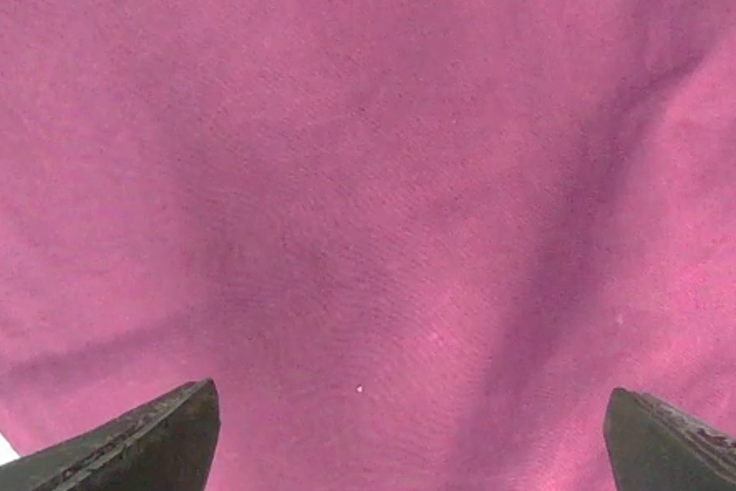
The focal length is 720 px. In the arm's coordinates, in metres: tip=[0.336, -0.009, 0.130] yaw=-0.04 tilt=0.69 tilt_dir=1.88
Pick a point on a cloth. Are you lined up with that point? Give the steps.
Cloth: at (436, 170)
Where the gripper would land, going straight down: (500, 299)
Gap right in the image ≈ -0.024 m
Gap up in the image ≈ 0.046 m
Image right, in the arm's axes = (cos(yaw), sin(yaw)) = (cos(-0.04), sin(-0.04)) = (0.999, -0.040)
Image up, in the arm's axes = (-sin(yaw), cos(yaw)) = (0.040, 0.999)
Move = gap right · image right + gap up · image up = -0.024 · (0.999, -0.040) + 0.046 · (0.040, 0.999) = (-0.022, 0.047) m
Goal = tip + move = (0.336, -0.009) + (-0.022, 0.047) = (0.314, 0.038) m
Distance to move = √((-0.022)² + 0.047²) = 0.052 m
Lined up (within 0.02 m)? 0.052 ≥ 0.02, so no
